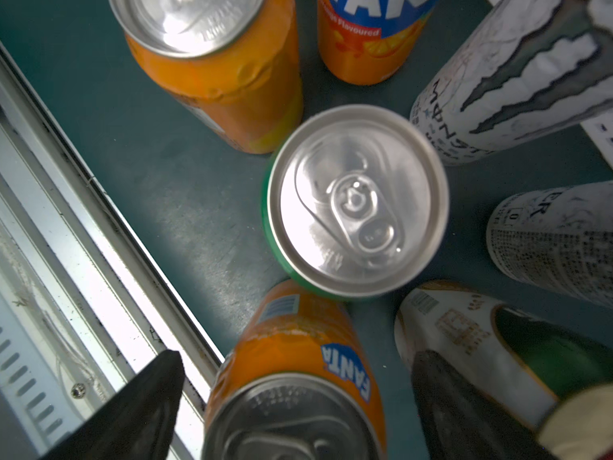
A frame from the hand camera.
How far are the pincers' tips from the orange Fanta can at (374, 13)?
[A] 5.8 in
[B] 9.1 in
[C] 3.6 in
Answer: A
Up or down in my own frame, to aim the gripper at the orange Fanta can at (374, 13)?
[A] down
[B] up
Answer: B
